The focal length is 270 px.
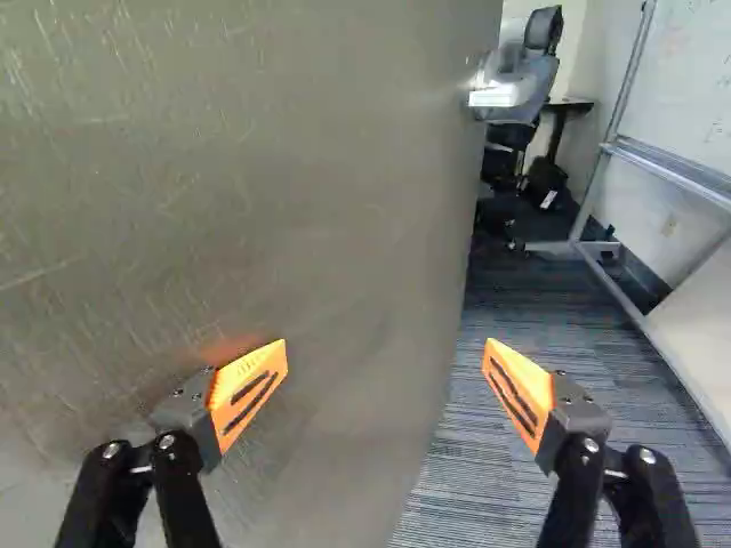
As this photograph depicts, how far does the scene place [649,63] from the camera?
106.1cm

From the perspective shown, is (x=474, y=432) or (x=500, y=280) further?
(x=500, y=280)

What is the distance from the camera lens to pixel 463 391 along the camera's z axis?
1.08 metres

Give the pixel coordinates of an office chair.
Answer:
(531, 87)

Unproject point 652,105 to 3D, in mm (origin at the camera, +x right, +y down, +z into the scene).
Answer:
(1127, -729, 1063)

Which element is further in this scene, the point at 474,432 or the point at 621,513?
the point at 474,432

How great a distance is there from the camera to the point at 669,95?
38.45 inches

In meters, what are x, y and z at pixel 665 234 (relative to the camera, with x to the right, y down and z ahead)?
(1.458, -0.254, 1.336)

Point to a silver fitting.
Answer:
(503, 94)

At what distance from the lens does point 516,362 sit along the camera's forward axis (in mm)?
148

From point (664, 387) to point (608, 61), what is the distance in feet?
6.86

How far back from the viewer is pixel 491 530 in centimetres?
74.7

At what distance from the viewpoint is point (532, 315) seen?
1.36 metres

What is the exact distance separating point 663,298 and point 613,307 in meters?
0.26

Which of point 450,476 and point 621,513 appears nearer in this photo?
point 621,513

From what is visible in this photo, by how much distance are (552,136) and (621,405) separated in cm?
237.5

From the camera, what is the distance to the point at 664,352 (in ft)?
3.48

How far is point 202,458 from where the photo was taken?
0.11 meters

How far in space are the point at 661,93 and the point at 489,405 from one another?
4.553 ft
